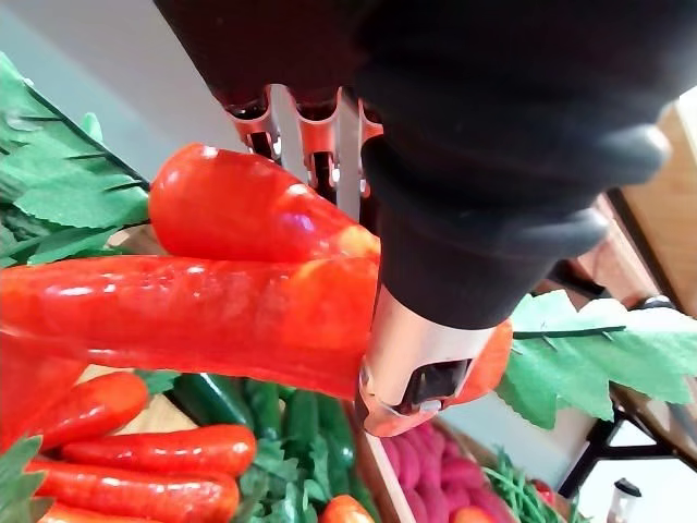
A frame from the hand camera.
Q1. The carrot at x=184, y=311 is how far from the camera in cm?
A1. Approx. 11.5 centimetres

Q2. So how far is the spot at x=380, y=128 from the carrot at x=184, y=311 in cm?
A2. Approx. 9.8 centimetres

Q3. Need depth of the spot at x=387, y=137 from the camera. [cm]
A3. Approx. 6.1 centimetres

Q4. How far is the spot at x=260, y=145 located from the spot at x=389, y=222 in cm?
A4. Approx. 9.5 centimetres

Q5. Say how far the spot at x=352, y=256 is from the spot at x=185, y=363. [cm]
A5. Approx. 7.1 centimetres

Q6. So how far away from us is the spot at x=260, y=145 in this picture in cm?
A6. Approx. 13.8 centimetres

